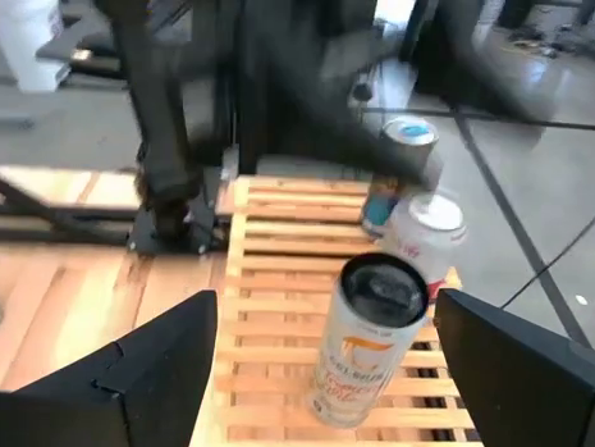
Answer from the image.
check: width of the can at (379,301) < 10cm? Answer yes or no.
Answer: yes
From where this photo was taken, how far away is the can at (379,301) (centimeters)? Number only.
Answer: 24.3
